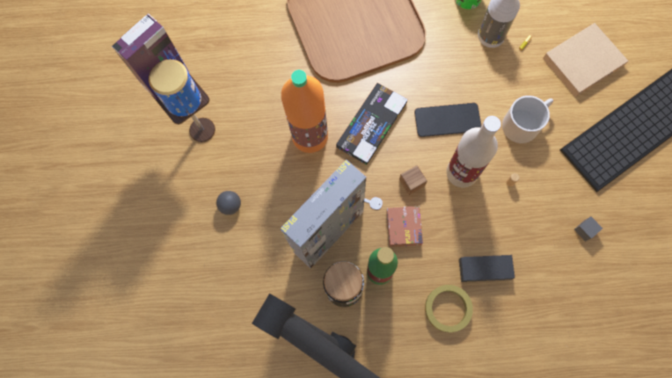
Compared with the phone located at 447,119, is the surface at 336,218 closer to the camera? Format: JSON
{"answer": true}
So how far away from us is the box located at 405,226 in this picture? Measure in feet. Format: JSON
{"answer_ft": 4.2}
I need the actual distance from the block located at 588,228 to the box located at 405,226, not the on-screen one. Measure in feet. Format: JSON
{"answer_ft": 1.3}
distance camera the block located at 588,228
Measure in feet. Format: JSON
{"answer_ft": 4.2}
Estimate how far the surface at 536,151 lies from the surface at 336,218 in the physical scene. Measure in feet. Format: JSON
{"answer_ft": 1.8}
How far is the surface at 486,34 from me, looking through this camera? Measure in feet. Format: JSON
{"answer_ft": 4.6}
